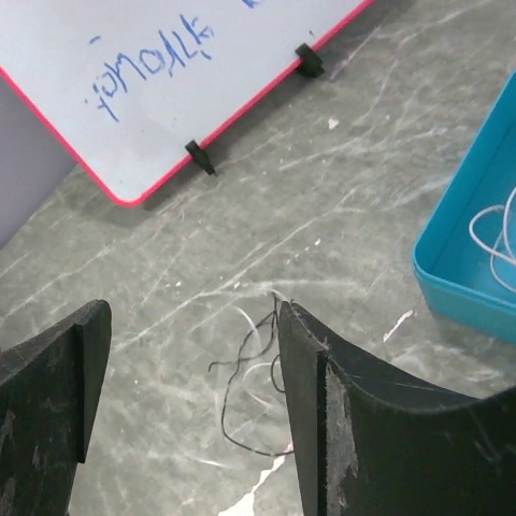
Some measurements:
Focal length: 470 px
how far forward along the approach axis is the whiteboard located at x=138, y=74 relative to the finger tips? 0.383 meters
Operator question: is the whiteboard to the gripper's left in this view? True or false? true
